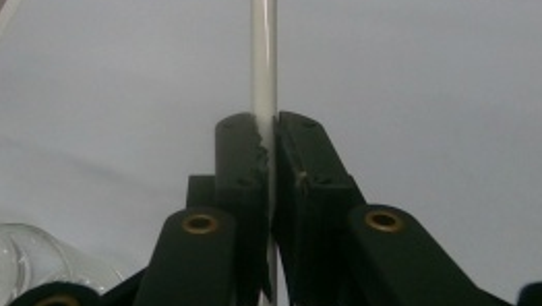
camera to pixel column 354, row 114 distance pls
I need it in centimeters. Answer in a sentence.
Measured from the camera, pixel column 354, row 114 is 28.6 centimeters away.
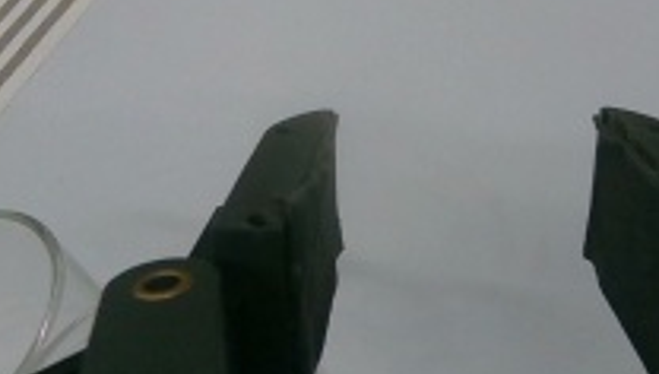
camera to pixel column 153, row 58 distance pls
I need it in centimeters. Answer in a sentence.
Measured from the camera, pixel column 153, row 58 is 37.5 centimeters away.
